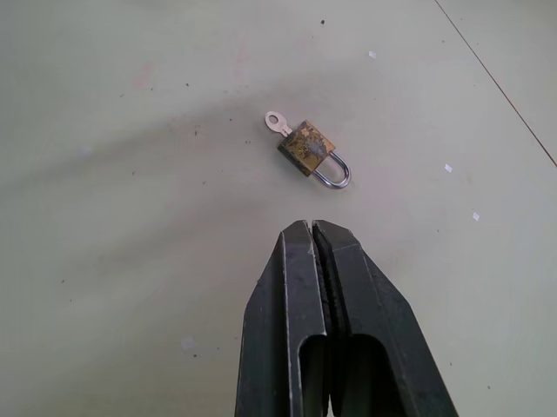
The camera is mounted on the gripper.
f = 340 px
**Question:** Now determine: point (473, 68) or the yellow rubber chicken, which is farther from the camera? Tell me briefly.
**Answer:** This photo doesn't show any yellow rubber chicken.

**Question:** Where in the image can you see a small silvery key?
**Answer:** (277, 123)

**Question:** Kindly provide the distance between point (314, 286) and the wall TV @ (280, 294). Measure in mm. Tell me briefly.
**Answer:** I can't spot any wall TV.

**Question:** What's the depth to point (238, 52) (mm)? Tell me briefly.
**Answer:** 192 millimeters, roughly.

**Question:** distance point (129, 164) and point (102, 191)
Measure in mm. Tell me briefly.
**Answer:** I get 17 millimeters.

